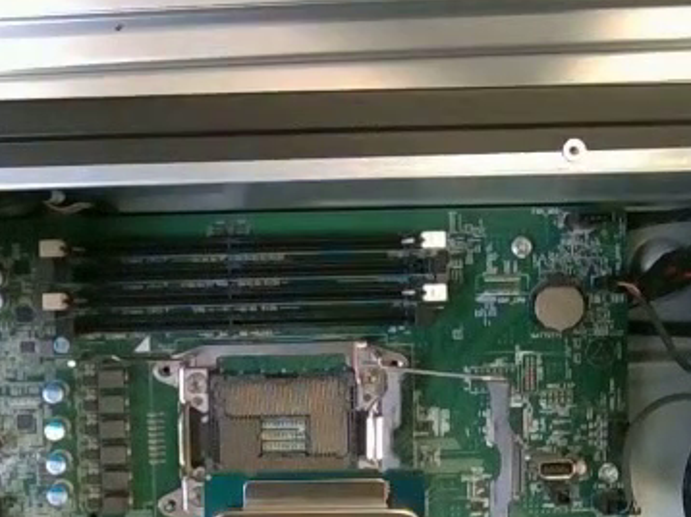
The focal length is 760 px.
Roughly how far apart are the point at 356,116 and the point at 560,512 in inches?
8.94

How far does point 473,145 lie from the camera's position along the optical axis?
0.545 ft

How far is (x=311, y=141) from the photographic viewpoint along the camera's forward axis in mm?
162

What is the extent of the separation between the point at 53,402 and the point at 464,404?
0.17m

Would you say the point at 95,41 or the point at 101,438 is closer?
the point at 101,438

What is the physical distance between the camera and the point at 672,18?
0.35m

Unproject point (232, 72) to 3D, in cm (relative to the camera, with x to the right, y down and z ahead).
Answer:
(-5.0, -8.1, 33.6)

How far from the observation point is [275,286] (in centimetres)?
31.0

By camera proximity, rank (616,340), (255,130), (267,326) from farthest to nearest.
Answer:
(616,340)
(267,326)
(255,130)

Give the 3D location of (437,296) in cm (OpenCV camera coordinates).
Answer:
(3.5, 1.5, 30.0)

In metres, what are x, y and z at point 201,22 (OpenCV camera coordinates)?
(-0.063, -0.103, 0.337)

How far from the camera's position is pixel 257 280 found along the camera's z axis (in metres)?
0.31

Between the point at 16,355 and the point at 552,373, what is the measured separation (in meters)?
0.22

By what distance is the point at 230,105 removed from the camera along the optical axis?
159 millimetres

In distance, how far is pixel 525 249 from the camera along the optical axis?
0.33 meters

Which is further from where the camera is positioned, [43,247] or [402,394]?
[402,394]

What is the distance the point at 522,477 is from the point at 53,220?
0.726 feet

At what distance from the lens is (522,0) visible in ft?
1.15

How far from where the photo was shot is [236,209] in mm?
310

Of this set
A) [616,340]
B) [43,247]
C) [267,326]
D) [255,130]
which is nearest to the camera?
[255,130]

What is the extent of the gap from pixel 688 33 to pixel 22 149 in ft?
0.99

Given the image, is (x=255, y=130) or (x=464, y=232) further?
(x=464, y=232)

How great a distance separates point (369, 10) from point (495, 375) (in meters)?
0.17
